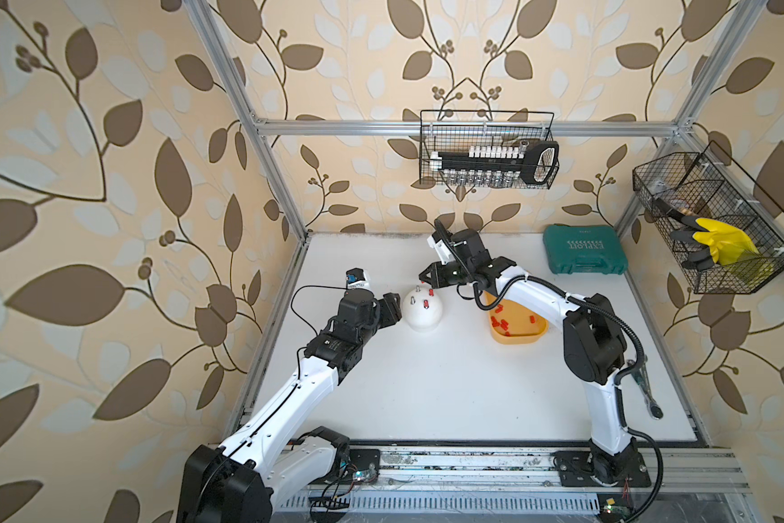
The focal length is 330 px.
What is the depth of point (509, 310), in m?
1.02
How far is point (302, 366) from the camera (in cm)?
53.6
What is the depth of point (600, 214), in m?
1.20
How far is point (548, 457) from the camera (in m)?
0.77
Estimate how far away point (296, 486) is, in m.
0.54
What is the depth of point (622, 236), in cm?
123.5
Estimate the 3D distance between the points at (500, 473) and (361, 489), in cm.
31.2
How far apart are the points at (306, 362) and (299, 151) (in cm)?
72.5
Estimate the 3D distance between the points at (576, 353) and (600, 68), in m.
0.73
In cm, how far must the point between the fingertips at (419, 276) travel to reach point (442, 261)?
11.2
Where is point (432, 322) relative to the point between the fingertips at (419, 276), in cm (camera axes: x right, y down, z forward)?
3.6, 12.8, 1.2
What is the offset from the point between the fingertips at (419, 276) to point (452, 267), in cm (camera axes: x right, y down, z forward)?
8.6, -2.5, -10.3
